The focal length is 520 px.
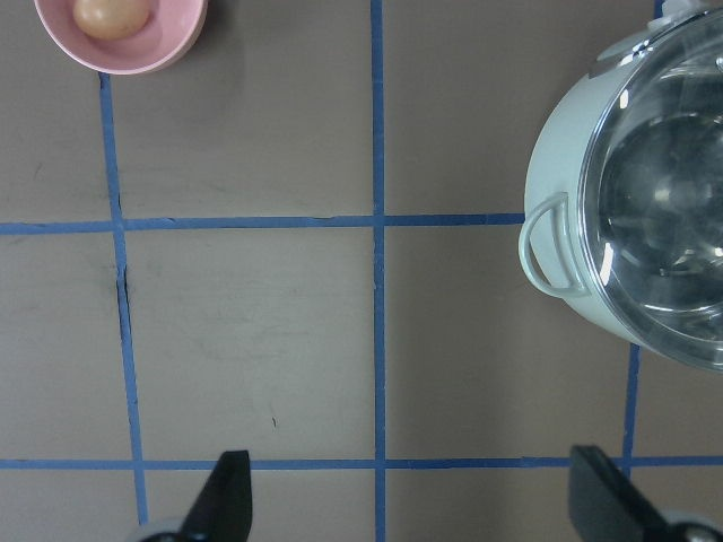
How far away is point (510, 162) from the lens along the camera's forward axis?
0.469 m

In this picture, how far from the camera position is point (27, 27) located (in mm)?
460

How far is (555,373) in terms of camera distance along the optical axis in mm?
499

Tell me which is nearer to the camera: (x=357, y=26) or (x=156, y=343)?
(x=357, y=26)

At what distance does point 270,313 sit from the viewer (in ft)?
1.628

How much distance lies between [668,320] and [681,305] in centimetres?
4.2

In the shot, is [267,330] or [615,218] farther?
[267,330]

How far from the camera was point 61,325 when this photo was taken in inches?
19.77

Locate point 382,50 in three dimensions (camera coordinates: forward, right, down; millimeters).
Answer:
(457, 14, -193)

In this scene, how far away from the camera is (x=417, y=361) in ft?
1.643

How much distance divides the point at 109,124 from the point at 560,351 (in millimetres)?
468

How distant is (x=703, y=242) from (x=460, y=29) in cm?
26.7

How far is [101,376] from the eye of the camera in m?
0.510

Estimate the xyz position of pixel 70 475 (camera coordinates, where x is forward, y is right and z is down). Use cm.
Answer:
(52.7, -30.0, 20.9)

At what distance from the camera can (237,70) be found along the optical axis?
0.462m

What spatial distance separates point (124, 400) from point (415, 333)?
292mm

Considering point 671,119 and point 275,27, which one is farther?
point 275,27

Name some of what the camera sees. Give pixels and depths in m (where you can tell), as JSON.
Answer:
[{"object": "pot", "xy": [559, 147], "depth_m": 0.375}, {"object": "egg", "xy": [112, 12]}]
